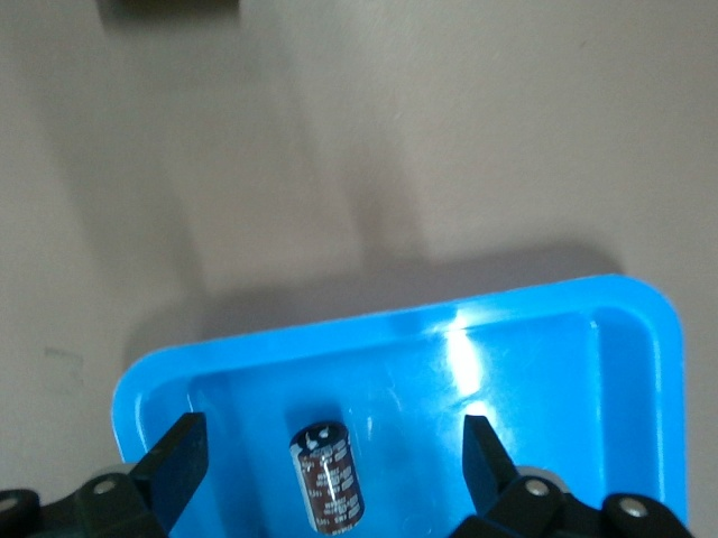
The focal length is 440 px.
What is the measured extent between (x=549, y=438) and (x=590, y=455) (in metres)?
0.027

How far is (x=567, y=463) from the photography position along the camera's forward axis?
0.239 metres

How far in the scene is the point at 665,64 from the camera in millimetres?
200

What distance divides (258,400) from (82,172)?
0.143m

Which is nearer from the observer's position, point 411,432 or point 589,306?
point 589,306

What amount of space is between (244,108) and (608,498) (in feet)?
0.656

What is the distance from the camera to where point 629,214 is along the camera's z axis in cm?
21.4

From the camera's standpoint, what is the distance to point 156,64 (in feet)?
0.649

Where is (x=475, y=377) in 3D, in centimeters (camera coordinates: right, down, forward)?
(5.9, 5.4, 22.8)

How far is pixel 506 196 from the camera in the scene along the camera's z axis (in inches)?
8.34

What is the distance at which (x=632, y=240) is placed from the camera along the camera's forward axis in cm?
21.7

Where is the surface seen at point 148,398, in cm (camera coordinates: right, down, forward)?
(-9.9, 5.8, 20.0)

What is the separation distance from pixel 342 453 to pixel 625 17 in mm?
241

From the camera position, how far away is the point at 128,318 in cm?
22.3

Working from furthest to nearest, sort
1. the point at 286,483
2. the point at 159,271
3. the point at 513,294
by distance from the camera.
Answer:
the point at 286,483 → the point at 159,271 → the point at 513,294

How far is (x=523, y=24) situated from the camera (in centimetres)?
19.6

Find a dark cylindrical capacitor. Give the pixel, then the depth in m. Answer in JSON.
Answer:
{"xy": [329, 476], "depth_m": 0.207}

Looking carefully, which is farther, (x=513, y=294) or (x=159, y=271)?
(x=159, y=271)
